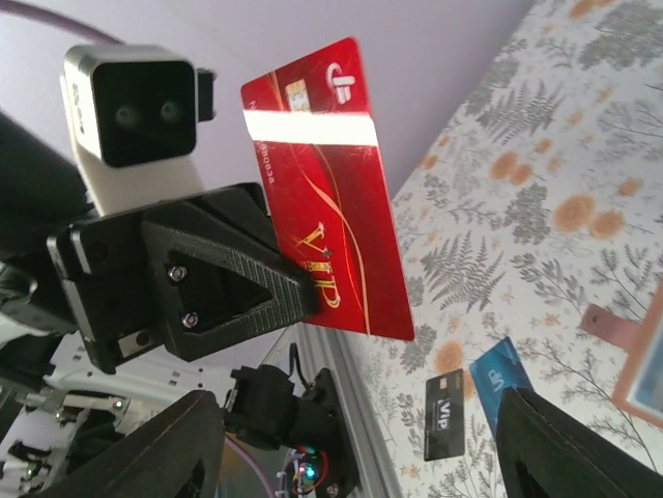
camera depth of point <19, 346> (meters) = 0.48
camera depth of point <384, 270> (meters) = 0.13
distance camera to point <449, 397> (meters) = 0.45
